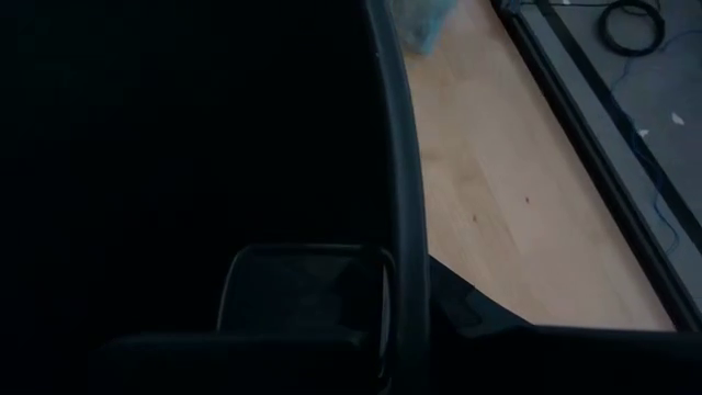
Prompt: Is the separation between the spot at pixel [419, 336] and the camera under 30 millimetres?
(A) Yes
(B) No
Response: (B) No

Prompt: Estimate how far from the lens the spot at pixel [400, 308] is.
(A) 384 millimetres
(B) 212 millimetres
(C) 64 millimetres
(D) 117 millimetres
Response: (C) 64 millimetres

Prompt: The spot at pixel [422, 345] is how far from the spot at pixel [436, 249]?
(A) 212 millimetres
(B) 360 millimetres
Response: (B) 360 millimetres

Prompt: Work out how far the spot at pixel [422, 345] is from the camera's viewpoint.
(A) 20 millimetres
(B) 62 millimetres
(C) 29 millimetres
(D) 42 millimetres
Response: (B) 62 millimetres

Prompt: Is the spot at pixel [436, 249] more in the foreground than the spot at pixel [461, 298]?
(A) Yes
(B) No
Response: (B) No

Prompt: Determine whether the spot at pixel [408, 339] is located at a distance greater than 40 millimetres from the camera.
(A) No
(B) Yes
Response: (B) Yes

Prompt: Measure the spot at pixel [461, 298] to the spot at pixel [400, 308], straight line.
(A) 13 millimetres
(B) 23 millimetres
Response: (A) 13 millimetres

